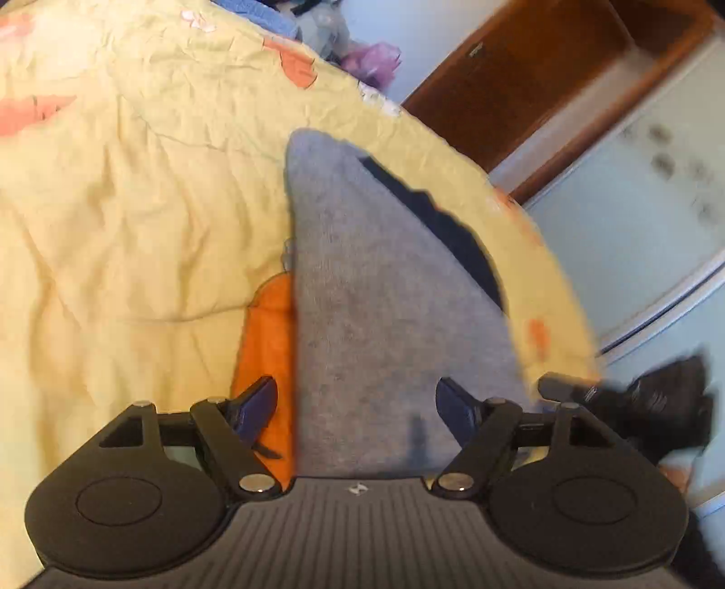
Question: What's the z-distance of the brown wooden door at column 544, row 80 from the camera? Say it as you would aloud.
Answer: one hundred eighty-one centimetres

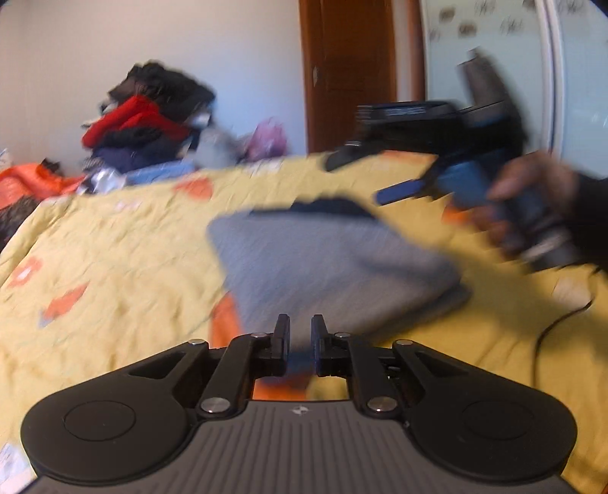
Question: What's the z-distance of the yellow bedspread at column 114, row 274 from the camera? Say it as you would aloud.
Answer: thirty-two centimetres

